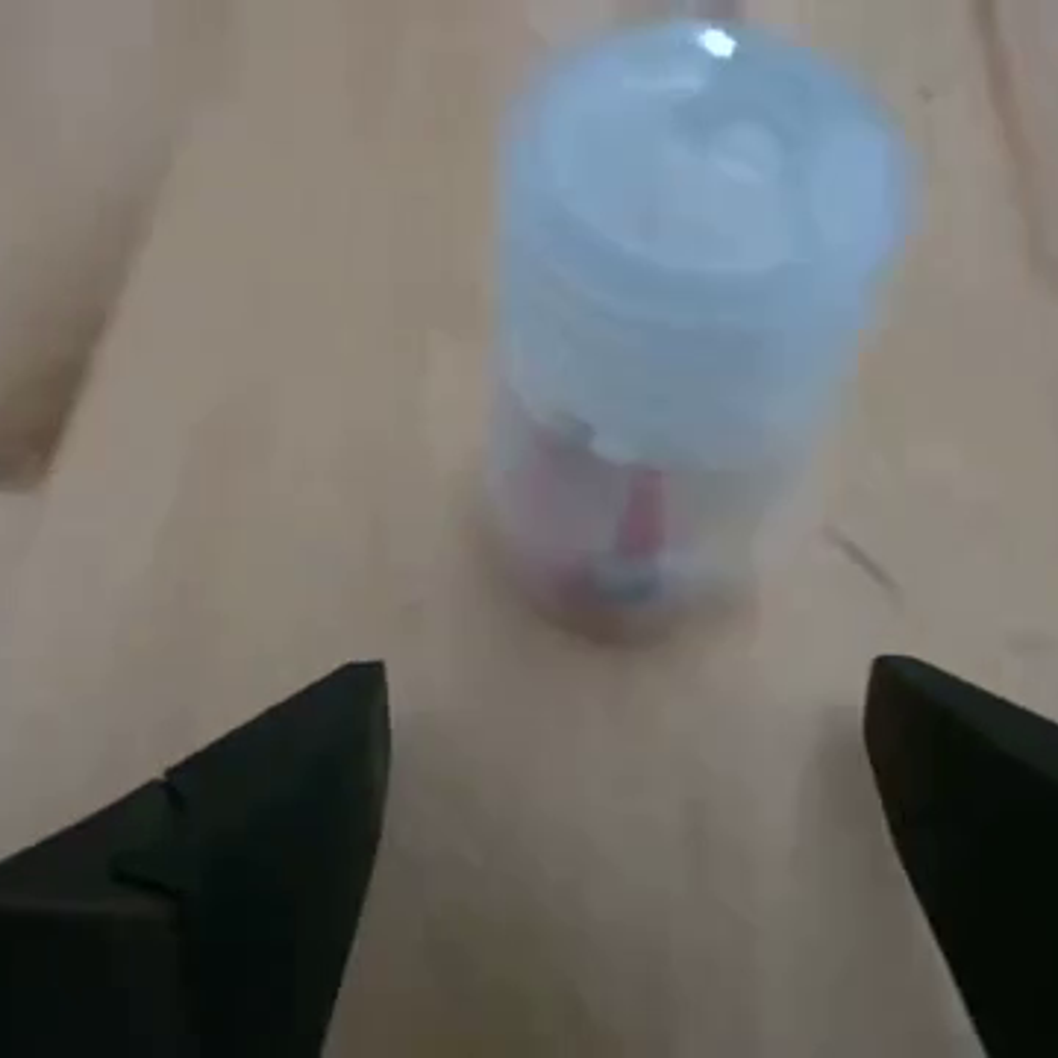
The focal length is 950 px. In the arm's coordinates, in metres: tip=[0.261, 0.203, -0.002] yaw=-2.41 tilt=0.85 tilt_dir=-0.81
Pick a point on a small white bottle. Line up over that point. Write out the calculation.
Small white bottle: at (636, 192)
Going straight down, the gripper lands at: (624, 709)
Offset right in the picture ≈ -0.002 m
Offset up in the picture ≈ 0.014 m
Picture right, in the arm's axes = (cos(yaw), sin(yaw)) = (cos(-2.41), sin(-2.41)) = (-0.744, -0.668)
Picture up, in the arm's axes = (-sin(yaw), cos(yaw)) = (0.668, -0.744)
Move = offset right · picture right + offset up · picture up = -0.002 · (-0.744, -0.668) + 0.014 · (0.668, -0.744) = (0.011, -0.009) m
Target = tip + move = (0.261, 0.203) + (0.011, -0.009) = (0.272, 0.194) m
Length of the move = √(0.011² + (-0.009)²) = 0.014 m
Lined up already (within 0.02 m)? 0.014 < 0.02, so yes
